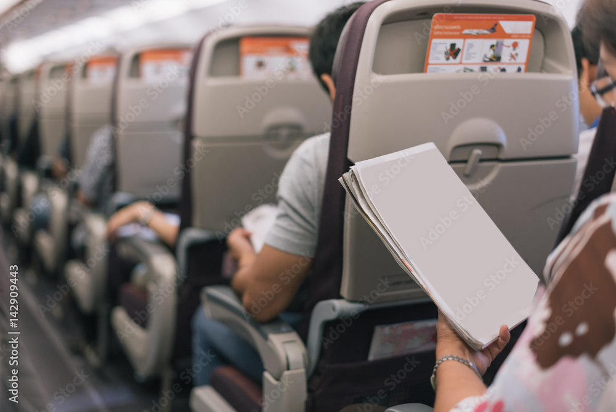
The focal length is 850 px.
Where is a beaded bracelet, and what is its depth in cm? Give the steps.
Pixel: (451, 358)
Opposite edges: (432, 372), (472, 362)
Size in pixels = √((472 − 432)² + (372 − 362)²) = 41 px
Real size ≈ 6.8 cm
Distance from the camera = focal length × real size ÷ size in pixels = 850 × 6.8 ÷ 41 = 141.0 cm
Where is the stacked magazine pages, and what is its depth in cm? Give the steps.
Pixel: (443, 241)
Opposite edges: (375, 158), (515, 324)
Size in pixels = √((515 − 375)² + (324 − 158)²) = 217 px
Real size ≈ 37.3 cm
Distance from the camera = focal length × real size ÷ size in pixels = 850 × 37.3 ÷ 217 = 146.1 cm
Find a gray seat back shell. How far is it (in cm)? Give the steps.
Pixel: (248, 131)
Opposite edges: (220, 235), (272, 26)
Size in pixels = √((272 − 220)² + (235 − 26)²) = 215 px
Real size ≈ 59.6 cm
Distance from the camera = focal length × real size ÷ size in pixels = 850 × 59.6 ÷ 215 = 235.6 cm
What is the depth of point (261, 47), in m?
2.375
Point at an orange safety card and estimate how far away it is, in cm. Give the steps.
Pixel: (479, 42)
Opposite edges: (427, 49), (532, 39)
Size in pixels = √((532 − 427)² + (49 − 39)²) = 105 px
Real size ≈ 20.3 cm
Distance from the camera = focal length × real size ÷ size in pixels = 850 × 20.3 ÷ 105 = 164.3 cm
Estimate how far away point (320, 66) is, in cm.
195.2
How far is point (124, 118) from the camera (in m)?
2.785
